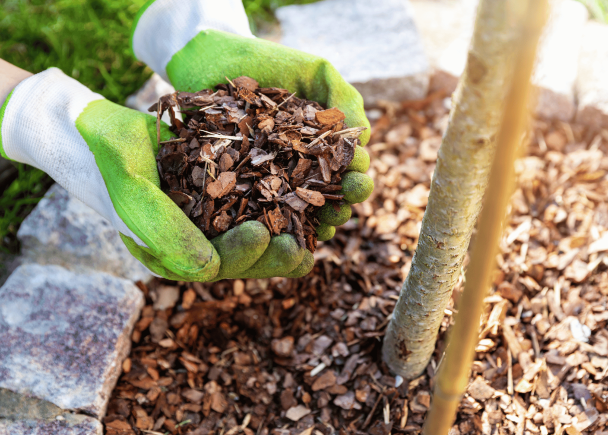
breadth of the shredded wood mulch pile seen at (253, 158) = 14.0cm
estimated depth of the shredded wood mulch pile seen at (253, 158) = 45.2cm
